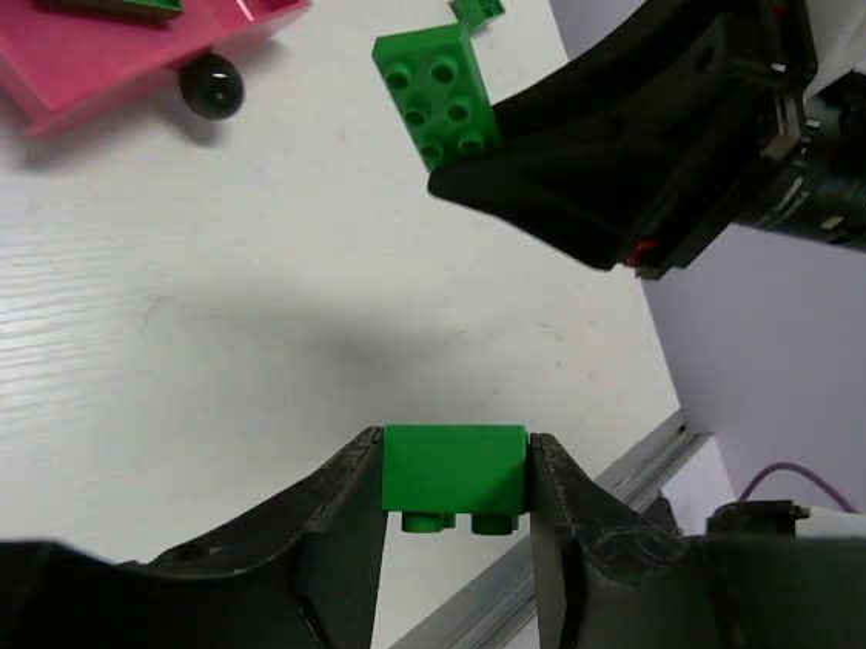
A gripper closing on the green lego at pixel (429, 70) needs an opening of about 30 millimetres.
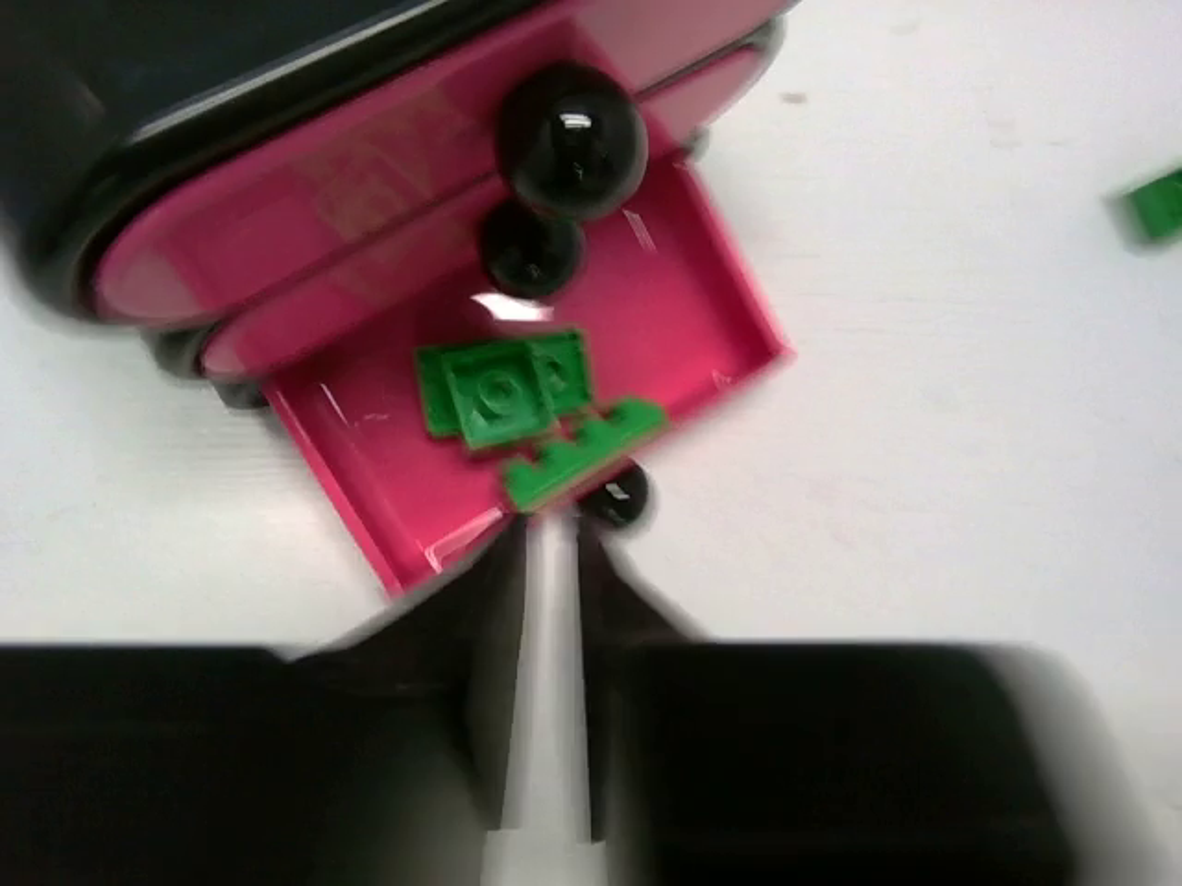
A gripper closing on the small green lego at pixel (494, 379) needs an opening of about 31 millimetres.
